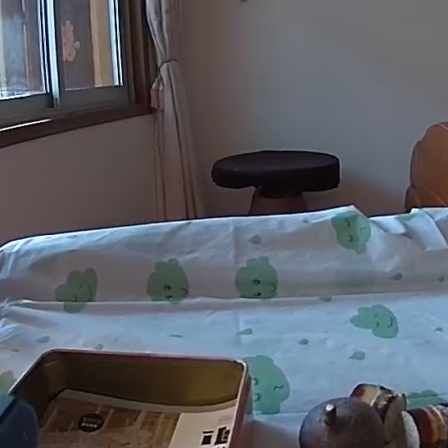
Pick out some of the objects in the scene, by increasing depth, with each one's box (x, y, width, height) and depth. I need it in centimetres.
- wrapped snack: [351, 383, 55, 59]; 29.2 cm
- dark round stool: [211, 150, 129, 65]; 215.1 cm

